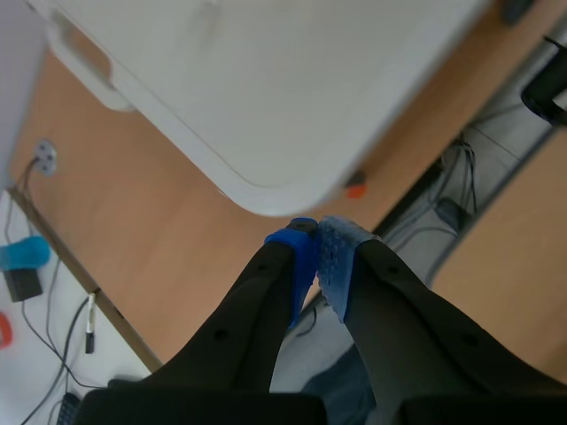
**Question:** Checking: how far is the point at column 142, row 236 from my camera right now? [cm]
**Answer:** 62.9 centimetres.

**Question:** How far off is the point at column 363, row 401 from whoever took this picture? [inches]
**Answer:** 35.6 inches.

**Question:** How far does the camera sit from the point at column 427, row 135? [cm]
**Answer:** 41.4 centimetres.

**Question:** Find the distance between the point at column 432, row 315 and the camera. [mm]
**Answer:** 73 millimetres.

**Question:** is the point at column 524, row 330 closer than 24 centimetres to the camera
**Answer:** No.

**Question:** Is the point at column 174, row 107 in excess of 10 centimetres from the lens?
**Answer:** Yes.

